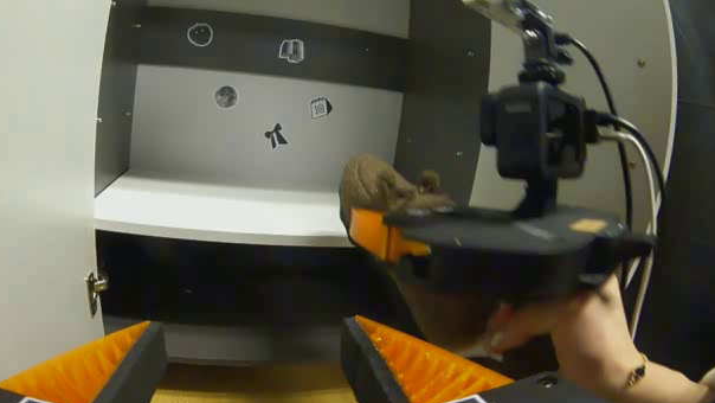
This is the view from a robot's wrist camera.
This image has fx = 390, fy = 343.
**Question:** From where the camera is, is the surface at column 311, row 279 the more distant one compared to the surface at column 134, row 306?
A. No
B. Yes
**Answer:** B. Yes

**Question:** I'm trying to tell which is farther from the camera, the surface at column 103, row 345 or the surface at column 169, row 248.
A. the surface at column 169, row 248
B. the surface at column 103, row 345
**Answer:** A. the surface at column 169, row 248

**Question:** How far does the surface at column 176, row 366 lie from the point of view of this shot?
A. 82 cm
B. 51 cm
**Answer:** B. 51 cm

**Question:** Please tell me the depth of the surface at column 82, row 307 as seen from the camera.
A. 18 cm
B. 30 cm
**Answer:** B. 30 cm

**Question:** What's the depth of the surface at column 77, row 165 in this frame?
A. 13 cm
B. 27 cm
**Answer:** B. 27 cm

